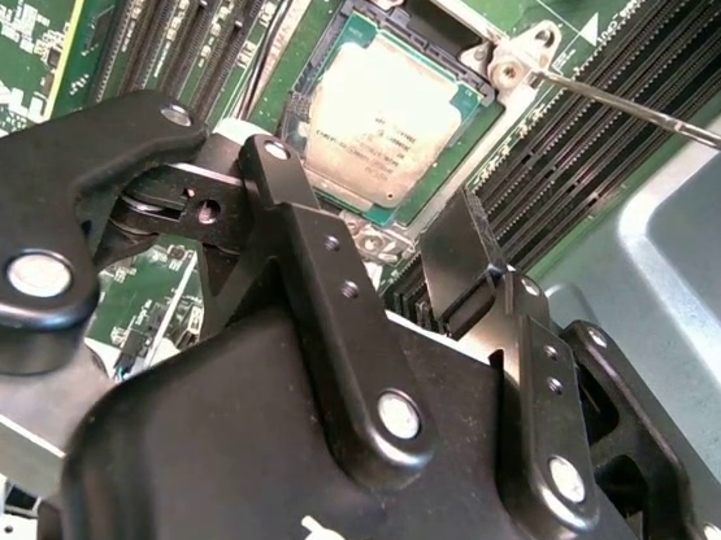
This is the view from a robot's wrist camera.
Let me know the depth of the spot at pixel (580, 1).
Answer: 14.1 cm
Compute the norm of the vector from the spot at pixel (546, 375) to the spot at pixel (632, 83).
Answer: 10.7 cm
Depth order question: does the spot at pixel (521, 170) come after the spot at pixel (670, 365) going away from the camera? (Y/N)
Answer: Y
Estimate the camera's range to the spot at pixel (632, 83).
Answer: 15.5 cm
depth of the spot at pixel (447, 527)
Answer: 6.7 cm
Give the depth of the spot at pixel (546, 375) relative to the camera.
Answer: 9.5 cm
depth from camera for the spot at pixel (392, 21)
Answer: 13.9 cm
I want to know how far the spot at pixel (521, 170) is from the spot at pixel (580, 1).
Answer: 5.2 cm
